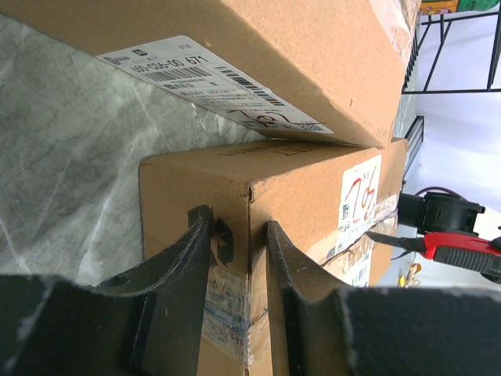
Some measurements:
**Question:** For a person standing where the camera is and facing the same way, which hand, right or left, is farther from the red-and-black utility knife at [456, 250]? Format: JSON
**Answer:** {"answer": "left"}

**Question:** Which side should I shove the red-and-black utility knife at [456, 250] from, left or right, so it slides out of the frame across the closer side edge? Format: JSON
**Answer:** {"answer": "left"}

